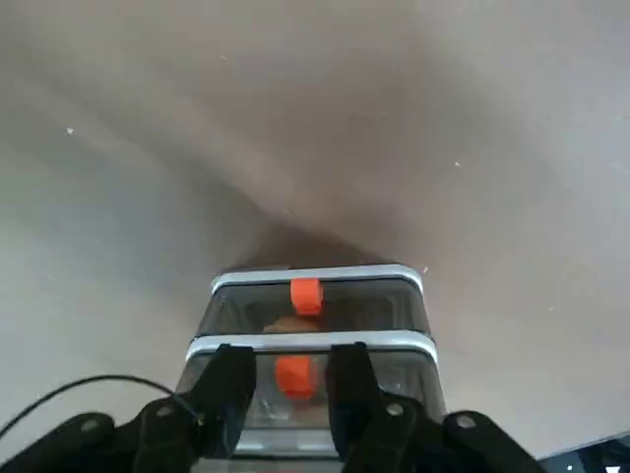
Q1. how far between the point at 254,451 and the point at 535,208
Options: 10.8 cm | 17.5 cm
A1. 17.5 cm

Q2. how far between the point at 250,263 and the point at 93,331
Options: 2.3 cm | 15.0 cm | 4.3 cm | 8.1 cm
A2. 15.0 cm

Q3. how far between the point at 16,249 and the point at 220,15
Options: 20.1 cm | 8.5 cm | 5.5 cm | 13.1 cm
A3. 20.1 cm

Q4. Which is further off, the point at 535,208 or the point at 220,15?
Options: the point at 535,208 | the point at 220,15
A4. the point at 535,208

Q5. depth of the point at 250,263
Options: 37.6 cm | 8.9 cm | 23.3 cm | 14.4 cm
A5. 23.3 cm

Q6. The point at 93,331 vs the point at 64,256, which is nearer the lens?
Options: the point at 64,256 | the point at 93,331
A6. the point at 64,256

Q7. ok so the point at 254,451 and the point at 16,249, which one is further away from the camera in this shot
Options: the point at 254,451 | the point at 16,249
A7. the point at 16,249

